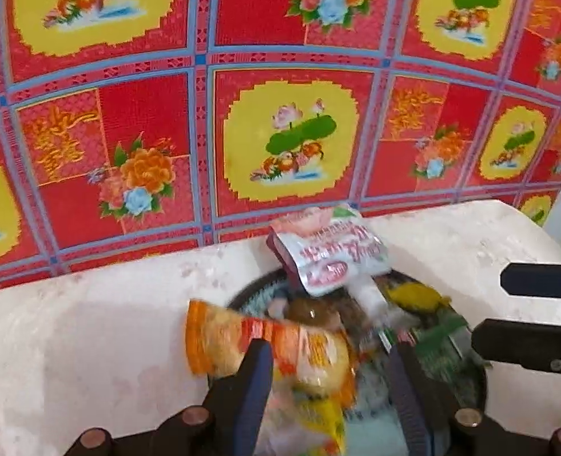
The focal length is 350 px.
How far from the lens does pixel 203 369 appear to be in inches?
7.01

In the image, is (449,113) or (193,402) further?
(449,113)

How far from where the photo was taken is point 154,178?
10.34 inches

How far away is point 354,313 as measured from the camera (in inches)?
8.53

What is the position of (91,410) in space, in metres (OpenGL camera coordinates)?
(-0.123, -0.108, -0.174)

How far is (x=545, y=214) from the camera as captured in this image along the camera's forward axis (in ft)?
1.639

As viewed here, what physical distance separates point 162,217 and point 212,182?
0.173ft

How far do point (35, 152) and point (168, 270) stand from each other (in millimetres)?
145

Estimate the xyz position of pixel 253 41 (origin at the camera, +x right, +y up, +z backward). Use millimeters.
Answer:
(-22, 130, -220)

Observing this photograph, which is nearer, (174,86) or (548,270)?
(548,270)

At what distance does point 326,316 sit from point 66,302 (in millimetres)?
204

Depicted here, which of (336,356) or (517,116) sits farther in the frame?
(517,116)

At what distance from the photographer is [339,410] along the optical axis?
0.170m

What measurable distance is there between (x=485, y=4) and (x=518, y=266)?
0.247 m

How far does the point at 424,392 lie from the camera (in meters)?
0.081

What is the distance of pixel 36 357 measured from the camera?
197mm

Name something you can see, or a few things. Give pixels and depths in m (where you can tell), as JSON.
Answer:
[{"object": "orange packet", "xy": [280, 347]}, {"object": "round brown sweet", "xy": [311, 309], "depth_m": 0.222}, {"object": "table", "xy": [74, 367], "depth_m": 0.196}, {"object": "white-pink spouted pouch", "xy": [331, 255], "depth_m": 0.225}]

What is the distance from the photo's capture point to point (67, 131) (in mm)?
213
